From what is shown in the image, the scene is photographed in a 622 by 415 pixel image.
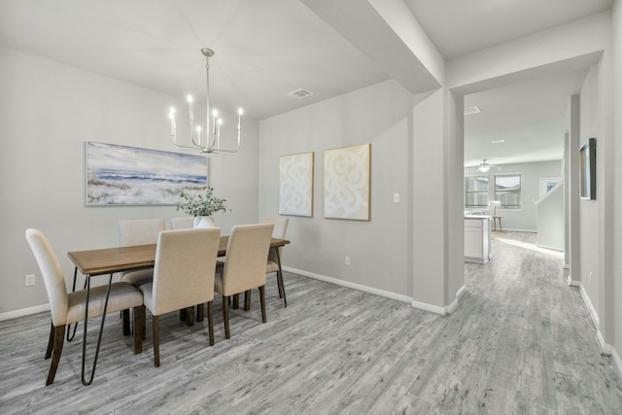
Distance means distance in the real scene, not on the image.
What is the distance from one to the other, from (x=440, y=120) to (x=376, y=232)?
149 cm

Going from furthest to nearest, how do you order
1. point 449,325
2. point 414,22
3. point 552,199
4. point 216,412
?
1. point 552,199
2. point 449,325
3. point 414,22
4. point 216,412

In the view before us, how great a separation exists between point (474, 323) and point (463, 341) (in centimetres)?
47

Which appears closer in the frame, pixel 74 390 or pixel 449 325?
pixel 74 390

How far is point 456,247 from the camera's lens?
10.6 ft

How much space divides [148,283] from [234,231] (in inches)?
34.7

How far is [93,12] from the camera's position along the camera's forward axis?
7.16 feet

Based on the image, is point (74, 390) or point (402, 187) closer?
point (74, 390)

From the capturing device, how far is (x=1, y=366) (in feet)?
6.34

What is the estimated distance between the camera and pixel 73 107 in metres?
3.09

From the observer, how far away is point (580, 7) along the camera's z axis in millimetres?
2045

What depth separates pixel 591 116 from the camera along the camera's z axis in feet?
9.05

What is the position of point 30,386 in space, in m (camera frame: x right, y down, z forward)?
(-1.77, 1.13, 1.74)

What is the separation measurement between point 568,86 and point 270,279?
15.1ft

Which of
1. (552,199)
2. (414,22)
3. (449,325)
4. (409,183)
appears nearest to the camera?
(414,22)

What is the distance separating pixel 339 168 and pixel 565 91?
9.95 feet

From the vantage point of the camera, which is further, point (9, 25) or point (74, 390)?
point (9, 25)

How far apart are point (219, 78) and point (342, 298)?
307cm

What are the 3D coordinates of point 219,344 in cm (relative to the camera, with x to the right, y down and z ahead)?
(-76, 113, 227)

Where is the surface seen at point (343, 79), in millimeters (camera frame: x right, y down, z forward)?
(398, -1567, 3361)

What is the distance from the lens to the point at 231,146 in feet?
15.3

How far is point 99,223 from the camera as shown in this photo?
129 inches

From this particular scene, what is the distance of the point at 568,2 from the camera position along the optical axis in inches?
78.7
